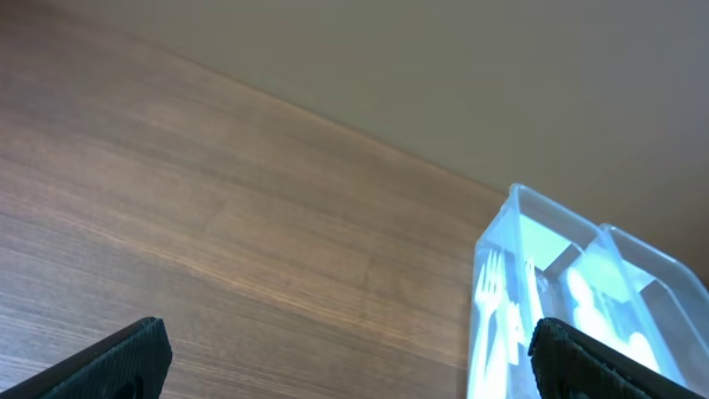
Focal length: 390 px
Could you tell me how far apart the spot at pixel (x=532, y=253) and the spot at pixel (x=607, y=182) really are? 259 millimetres.
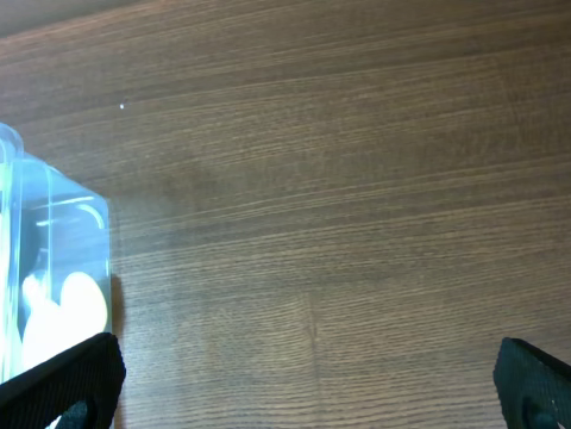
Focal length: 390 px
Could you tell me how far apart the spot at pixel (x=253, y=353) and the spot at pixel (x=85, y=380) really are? 187 millimetres.
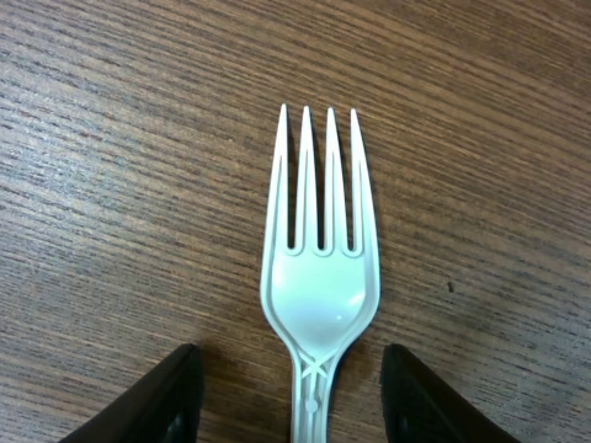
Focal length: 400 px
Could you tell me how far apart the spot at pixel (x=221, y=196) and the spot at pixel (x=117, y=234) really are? 27 millimetres.
